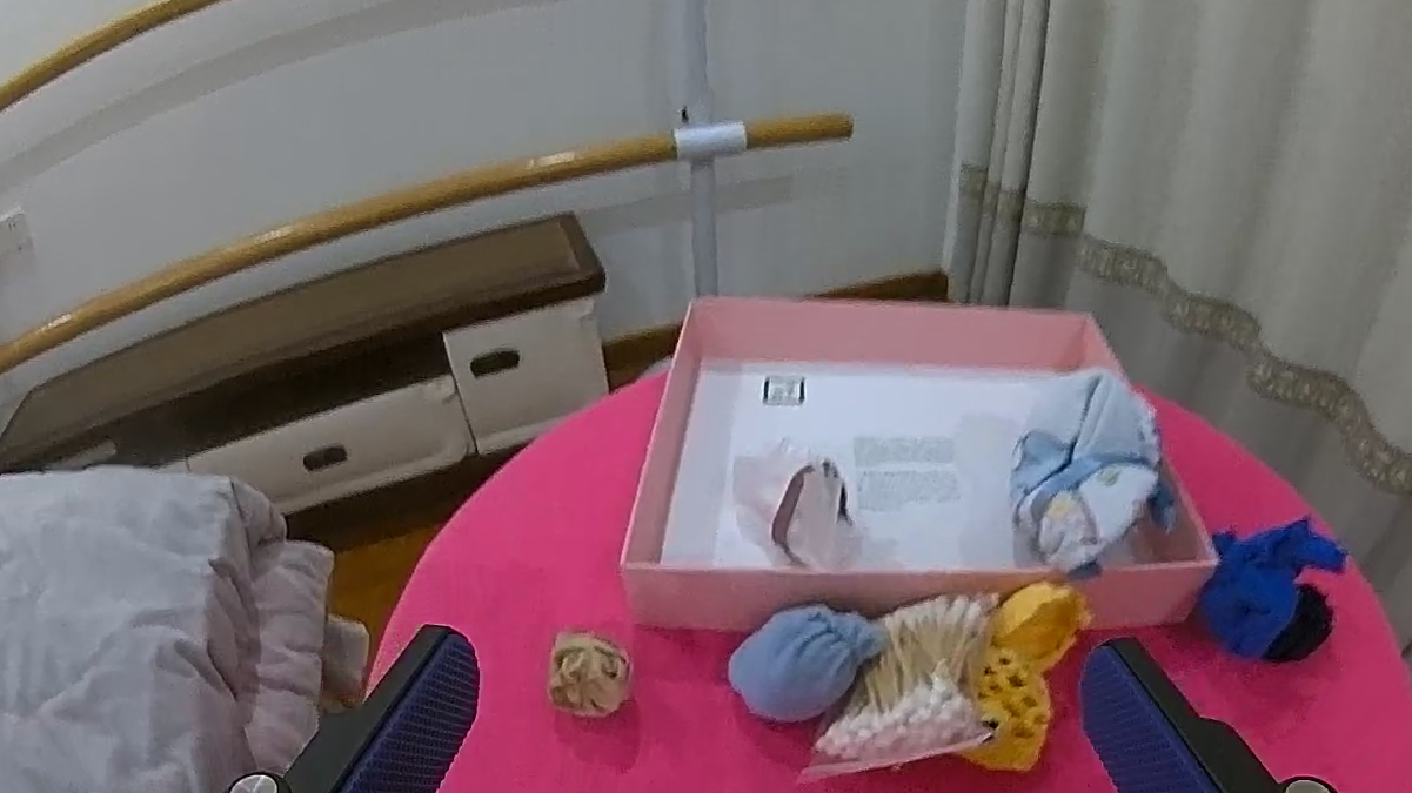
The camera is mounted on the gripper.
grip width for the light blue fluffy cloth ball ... 0.06 meters
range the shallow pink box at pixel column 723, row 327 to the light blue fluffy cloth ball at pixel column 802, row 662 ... 0.27 meters
